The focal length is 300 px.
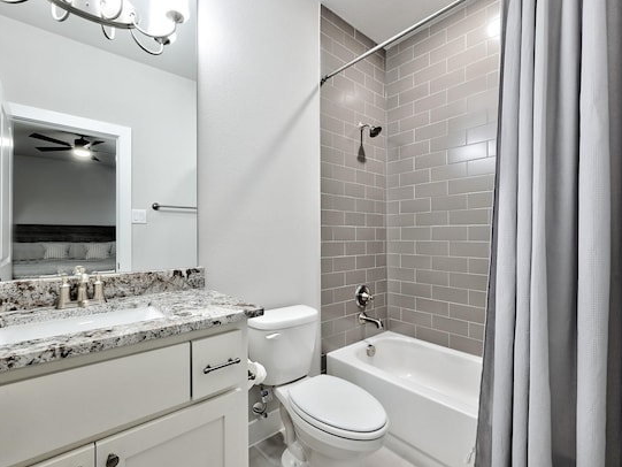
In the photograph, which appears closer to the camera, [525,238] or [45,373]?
[45,373]

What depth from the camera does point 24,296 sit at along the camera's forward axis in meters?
1.00

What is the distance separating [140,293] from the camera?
1.25m

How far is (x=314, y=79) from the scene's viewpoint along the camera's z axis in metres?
2.01

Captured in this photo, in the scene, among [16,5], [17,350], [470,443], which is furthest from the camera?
[470,443]

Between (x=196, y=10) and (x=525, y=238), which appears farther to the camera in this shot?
(x=196, y=10)

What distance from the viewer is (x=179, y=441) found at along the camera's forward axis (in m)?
0.87

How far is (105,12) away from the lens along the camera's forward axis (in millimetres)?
1196

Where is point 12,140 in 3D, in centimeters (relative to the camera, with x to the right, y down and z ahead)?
(-109, -34, 103)

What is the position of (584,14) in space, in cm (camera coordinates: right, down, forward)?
(72, -58, 85)

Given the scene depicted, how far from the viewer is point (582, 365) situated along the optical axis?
81 centimetres

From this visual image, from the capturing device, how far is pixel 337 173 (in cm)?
217

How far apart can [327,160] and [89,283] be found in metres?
1.55

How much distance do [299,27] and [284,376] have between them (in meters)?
2.08

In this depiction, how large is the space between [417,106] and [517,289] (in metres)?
1.84

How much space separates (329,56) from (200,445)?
90.6 inches

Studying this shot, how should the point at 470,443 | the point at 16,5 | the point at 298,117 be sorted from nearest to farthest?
1. the point at 16,5
2. the point at 470,443
3. the point at 298,117

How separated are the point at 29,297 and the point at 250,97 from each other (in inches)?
53.4

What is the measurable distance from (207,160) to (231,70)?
519 millimetres

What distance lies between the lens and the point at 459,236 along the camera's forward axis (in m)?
2.15

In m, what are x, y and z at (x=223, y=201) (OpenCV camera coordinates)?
(-0.46, -0.17, 1.56)

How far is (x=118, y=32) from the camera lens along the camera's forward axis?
1.25m

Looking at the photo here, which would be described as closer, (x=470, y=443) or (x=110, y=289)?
(x=110, y=289)
